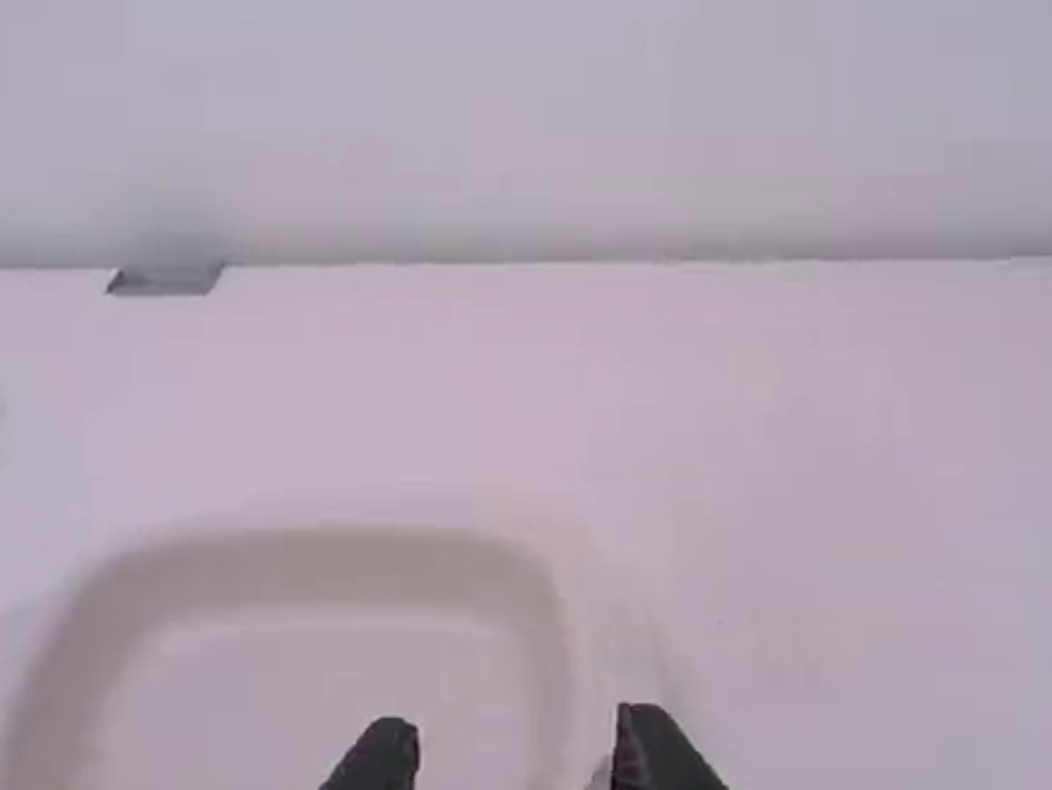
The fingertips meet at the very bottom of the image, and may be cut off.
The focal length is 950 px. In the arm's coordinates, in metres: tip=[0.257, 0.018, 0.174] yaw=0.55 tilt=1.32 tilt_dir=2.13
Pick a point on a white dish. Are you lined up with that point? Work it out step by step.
White dish: at (258, 545)
Spot straight below the gripper: below the picture
Gap right in the picture ≈ -0.106 m
Gap up in the picture ≈ 0.195 m
Picture right, in the arm's axes = (cos(yaw), sin(yaw)) = (cos(0.55), sin(0.55)) = (0.853, 0.523)
Picture up, in the arm's axes = (-sin(yaw), cos(yaw)) = (-0.523, 0.853)
Move = gap right × picture right + gap up × picture up = -0.106 × (0.853, 0.523) + 0.195 × (-0.523, 0.853) = (-0.192, 0.111) m
New position = tip + move = (0.257, 0.018) + (-0.192, 0.111) = (0.065, 0.129) m
Distance to move = √((-0.192)² + 0.111²) = 0.222 m
Lined up (within 0.02 m)? 0.222 ≥ 0.02, so no
